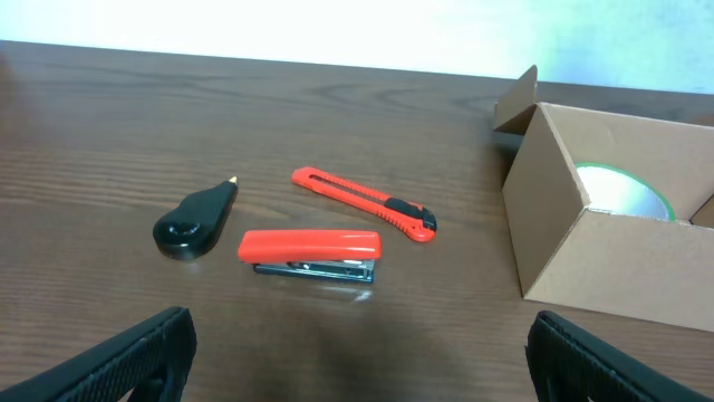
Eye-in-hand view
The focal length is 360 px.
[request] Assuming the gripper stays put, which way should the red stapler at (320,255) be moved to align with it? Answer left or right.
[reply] right
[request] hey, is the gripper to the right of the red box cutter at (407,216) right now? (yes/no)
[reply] No.
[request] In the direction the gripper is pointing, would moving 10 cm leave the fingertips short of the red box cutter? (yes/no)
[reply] Yes.
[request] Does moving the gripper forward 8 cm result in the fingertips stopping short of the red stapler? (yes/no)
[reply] Yes.
